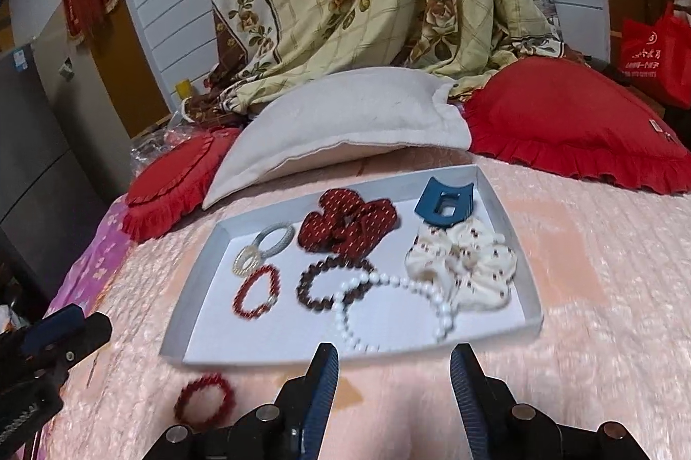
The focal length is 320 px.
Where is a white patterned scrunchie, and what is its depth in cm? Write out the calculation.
Location: (469, 261)
Edge pixels: (418, 231), (510, 293)
Apparent size = sqrt((510 - 418)**2 + (293 - 231)**2) = 111 px
Real size ~ 8.9 cm
Distance from the camera = focal length * real size / apparent size = 320 * 8.9 / 111 = 25.7 cm
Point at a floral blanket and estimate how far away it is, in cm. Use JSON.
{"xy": [296, 23], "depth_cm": 69.6}
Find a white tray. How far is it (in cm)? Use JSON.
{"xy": [205, 335], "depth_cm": 28.8}
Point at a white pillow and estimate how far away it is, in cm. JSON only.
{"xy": [359, 113], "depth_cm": 36.9}
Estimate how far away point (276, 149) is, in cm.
40.8
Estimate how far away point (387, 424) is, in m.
0.20
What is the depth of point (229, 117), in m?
0.77
